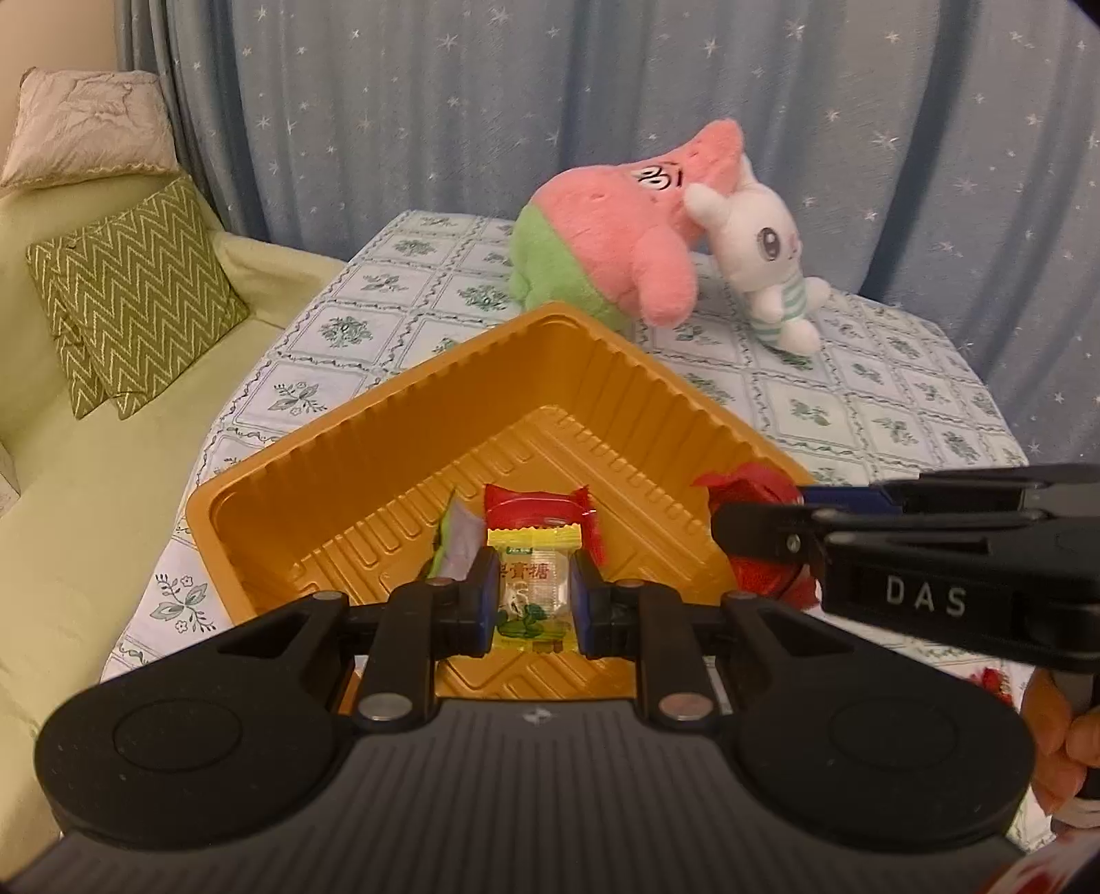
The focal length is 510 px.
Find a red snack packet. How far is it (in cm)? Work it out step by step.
Location: (533, 509)
Opposite edges: (484, 519), (597, 523)
Size in the image = √((597 − 484)² + (523 − 519)²) = 113 px
Physical size ≈ 6.2 cm
Depth = focal length × physical size / size in the image = 510 × 6.2 / 113 = 28.0 cm
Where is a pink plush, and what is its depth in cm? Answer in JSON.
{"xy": [619, 227], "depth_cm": 36.6}
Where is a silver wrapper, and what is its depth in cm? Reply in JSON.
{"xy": [458, 547], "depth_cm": 25.5}
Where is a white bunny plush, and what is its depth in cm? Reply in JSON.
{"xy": [757, 255], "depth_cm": 38.5}
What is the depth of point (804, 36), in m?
0.451
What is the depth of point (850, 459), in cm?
36.2
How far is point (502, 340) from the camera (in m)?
0.315
